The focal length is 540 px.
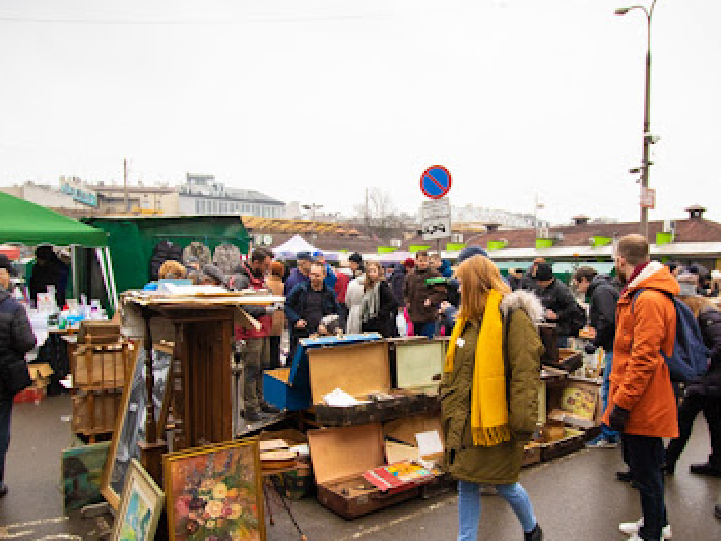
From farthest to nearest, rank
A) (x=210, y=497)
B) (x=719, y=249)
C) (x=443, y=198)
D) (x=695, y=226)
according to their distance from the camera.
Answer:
(x=695, y=226) > (x=719, y=249) > (x=443, y=198) > (x=210, y=497)

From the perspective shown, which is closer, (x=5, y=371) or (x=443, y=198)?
(x=5, y=371)

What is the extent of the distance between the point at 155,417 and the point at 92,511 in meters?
0.94

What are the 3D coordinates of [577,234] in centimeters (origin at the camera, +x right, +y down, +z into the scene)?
(1499, -231, 3562)

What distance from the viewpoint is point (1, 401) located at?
4524 mm

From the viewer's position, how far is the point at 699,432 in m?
6.36

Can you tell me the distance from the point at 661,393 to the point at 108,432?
14.7 ft

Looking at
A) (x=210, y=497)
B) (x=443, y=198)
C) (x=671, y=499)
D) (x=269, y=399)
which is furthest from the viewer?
(x=443, y=198)

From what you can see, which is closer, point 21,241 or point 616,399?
point 616,399

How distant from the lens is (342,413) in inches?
173

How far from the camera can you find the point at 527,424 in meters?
2.93

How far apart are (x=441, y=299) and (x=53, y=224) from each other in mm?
6873

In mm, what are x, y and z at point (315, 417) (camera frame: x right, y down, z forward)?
(-373, 1327, 4729)

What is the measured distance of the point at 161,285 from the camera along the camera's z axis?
3751 mm

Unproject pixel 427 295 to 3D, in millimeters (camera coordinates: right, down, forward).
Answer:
(1017, 401, 7755)

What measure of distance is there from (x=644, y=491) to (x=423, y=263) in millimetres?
4961

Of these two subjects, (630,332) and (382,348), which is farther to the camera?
(382,348)

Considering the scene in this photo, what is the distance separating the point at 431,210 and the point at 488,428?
4.03 metres

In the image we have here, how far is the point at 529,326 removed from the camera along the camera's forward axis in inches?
118

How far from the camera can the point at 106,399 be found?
16.5 ft

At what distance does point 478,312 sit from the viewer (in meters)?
3.12

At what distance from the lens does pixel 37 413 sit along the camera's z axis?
7.31m

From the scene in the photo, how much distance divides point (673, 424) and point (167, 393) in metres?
3.28
